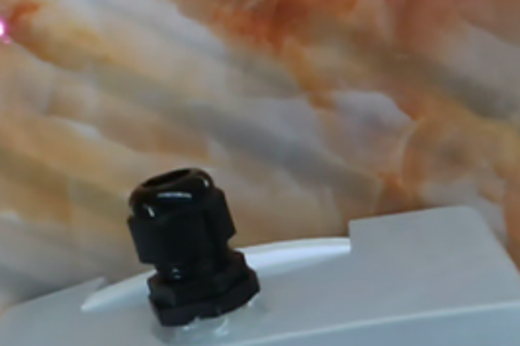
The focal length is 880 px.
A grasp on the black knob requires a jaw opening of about 1.0 inches.
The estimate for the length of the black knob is 1.5 inches.
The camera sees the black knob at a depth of 8.7 inches.
